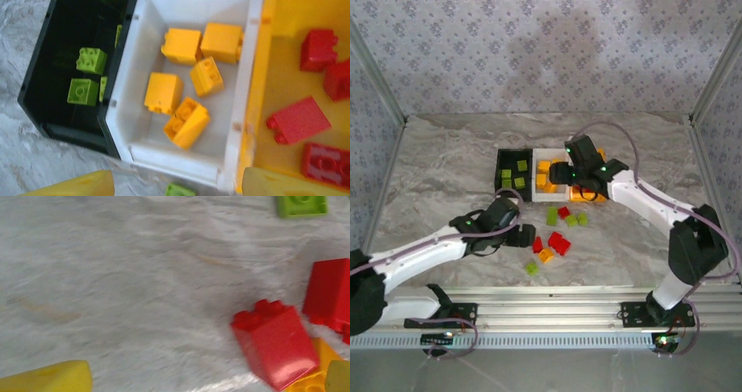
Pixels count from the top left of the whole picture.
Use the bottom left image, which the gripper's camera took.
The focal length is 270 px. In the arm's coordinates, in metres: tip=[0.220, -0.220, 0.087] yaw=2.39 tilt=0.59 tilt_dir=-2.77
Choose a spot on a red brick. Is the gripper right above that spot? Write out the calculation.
Red brick: pixel (275, 343)
Spot straight below the gripper: (175, 342)
Error right in the picture ≈ 0.050 m
Error up in the picture ≈ 0.001 m
Picture right, in the arm's axes = (cos(yaw), sin(yaw)) = (cos(2.39), sin(2.39)) = (-0.731, 0.683)
Picture up, in the arm's axes = (-sin(yaw), cos(yaw)) = (-0.683, -0.731)
Move = error right × picture right + error up × picture up = 0.050 × (-0.731, 0.683) + 0.001 × (-0.683, -0.731) = (-0.037, 0.033) m
New position = tip + move = (0.220, -0.220) + (-0.037, 0.033) = (0.183, -0.187) m
Distance to move = √((-0.037)² + 0.033²) = 0.050 m
Lined up (within 0.02 m)? 0.050 ≥ 0.02, so no
